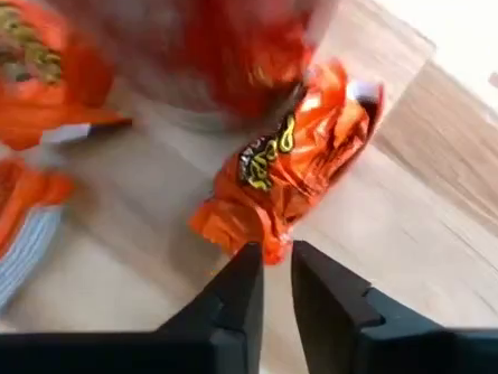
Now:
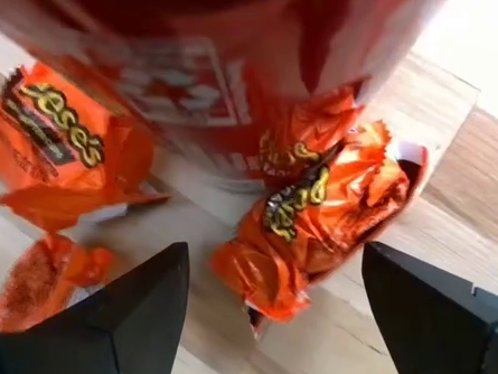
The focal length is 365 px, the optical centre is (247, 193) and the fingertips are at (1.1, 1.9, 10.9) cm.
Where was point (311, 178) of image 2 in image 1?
[279, 127]
